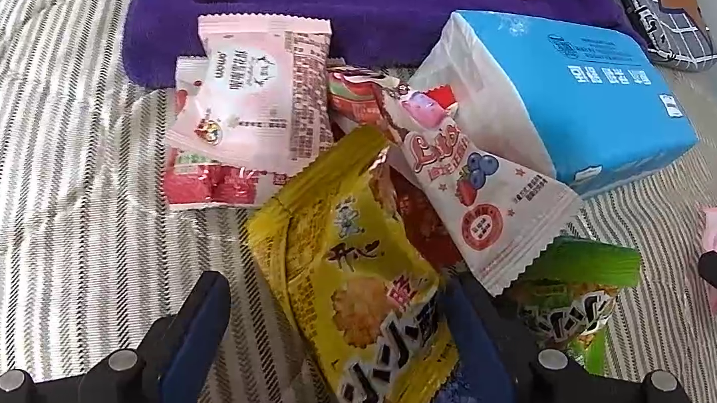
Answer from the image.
Seen by the camera, which item is not farther left, the yellow cracker packet at pixel (x=332, y=251) or the green packet at pixel (x=565, y=295)? -> the green packet
To bring the green packet at pixel (x=565, y=295) into the middle of the view after focusing on the yellow cracker packet at pixel (x=332, y=251), should I tell the operator to pan left or right? -> right
